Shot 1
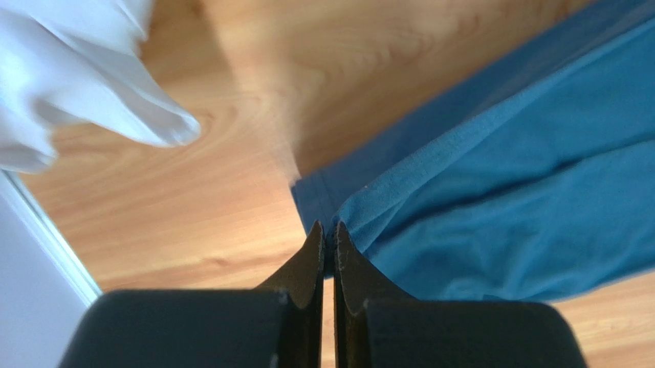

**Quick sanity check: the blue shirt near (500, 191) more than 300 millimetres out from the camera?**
nope

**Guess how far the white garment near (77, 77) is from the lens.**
104 millimetres

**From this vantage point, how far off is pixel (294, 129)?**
236 millimetres

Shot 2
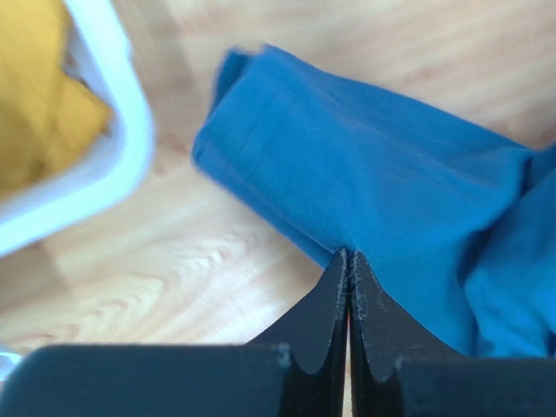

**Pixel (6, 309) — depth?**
351 millimetres

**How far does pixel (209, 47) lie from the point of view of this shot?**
334 millimetres

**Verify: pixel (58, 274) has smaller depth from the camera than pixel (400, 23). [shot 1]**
nope

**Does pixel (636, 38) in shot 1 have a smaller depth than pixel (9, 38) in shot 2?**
yep

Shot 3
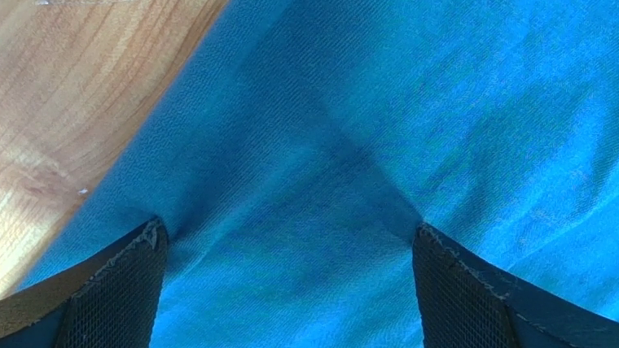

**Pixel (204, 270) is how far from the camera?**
158 millimetres

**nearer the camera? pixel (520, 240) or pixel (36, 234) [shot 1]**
pixel (520, 240)

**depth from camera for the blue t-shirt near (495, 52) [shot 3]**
125 millimetres

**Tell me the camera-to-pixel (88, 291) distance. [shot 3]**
92 millimetres

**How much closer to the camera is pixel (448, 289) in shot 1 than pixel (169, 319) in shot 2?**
81 millimetres

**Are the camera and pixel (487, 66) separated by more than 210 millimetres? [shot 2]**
yep

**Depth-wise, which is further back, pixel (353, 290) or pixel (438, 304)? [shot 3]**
pixel (353, 290)

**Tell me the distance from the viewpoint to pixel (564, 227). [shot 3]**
165 millimetres

